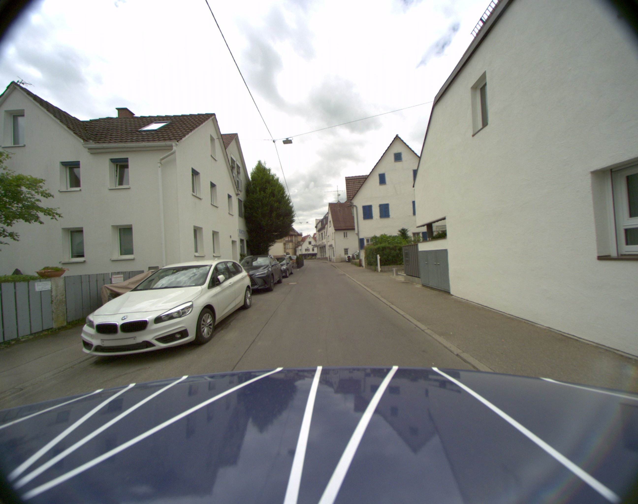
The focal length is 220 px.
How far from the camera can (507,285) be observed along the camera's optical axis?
168 inches

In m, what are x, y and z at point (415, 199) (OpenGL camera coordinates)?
(3.54, 2.06, -8.34)

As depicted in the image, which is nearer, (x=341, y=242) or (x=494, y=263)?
(x=494, y=263)

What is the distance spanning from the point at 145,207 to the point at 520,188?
10698 mm

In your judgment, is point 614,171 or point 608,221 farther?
point 608,221

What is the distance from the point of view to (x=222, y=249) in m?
11.9

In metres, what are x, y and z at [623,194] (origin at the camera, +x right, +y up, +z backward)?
(3.78, 0.74, -2.79)

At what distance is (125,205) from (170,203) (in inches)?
62.6

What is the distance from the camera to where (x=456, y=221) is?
19.1 ft

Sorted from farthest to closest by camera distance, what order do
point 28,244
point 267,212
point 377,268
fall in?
point 267,212 > point 377,268 > point 28,244

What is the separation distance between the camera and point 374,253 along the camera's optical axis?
50.8ft

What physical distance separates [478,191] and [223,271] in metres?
6.26

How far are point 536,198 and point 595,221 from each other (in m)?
0.87

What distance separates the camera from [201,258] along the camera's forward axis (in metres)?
9.87

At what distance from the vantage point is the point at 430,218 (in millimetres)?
7192

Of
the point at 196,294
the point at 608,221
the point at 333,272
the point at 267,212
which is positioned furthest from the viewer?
the point at 267,212

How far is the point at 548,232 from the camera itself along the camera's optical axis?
3.43m

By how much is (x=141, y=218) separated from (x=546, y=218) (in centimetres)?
1105

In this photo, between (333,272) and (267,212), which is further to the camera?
(267,212)

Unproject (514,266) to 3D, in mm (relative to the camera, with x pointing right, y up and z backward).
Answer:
(3562, -224, -4102)

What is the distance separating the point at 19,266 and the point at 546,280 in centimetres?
1506

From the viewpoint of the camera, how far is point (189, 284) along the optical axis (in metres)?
6.54

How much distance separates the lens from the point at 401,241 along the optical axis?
1540cm
